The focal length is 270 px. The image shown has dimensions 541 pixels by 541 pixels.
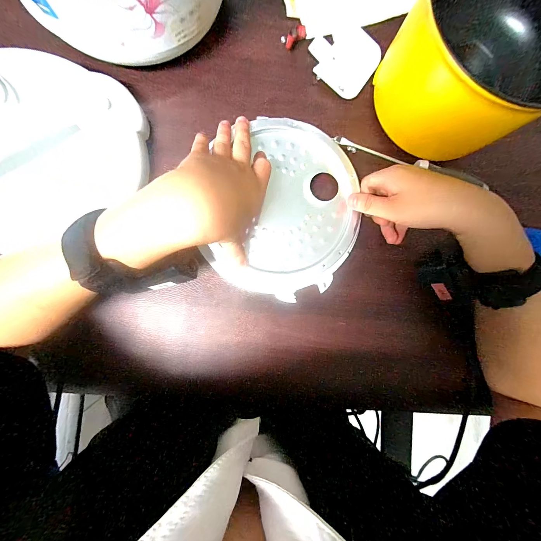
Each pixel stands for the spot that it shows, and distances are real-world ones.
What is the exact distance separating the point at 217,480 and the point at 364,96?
40.8 centimetres

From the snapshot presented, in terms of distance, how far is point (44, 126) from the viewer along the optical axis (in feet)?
0.86

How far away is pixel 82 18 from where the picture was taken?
0.23 meters

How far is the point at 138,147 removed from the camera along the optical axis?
0.29m

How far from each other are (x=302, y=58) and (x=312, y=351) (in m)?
0.35

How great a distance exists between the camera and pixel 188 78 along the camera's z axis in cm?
31.7

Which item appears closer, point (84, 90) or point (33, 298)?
point (33, 298)

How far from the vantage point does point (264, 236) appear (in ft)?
0.98

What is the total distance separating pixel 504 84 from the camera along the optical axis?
0.30 meters

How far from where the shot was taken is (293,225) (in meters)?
0.31

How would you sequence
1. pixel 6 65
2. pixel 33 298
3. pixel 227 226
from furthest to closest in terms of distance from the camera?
1. pixel 6 65
2. pixel 33 298
3. pixel 227 226

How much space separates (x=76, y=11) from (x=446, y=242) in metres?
0.40

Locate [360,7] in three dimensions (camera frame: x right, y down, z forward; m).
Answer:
(0.109, -0.320, 0.326)

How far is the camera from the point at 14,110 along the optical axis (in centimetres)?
25.4

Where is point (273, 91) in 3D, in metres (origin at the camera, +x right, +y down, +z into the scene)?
(0.003, -0.216, 0.324)

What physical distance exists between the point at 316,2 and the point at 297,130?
0.17m

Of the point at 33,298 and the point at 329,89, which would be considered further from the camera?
the point at 329,89

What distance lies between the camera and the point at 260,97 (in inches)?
12.80

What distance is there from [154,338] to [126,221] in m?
0.16

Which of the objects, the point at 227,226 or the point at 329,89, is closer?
the point at 227,226

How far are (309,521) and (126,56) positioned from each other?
40.9cm

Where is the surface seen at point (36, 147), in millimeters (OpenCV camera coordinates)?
(-230, -121, 264)

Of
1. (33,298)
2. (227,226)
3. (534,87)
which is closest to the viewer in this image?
(227,226)
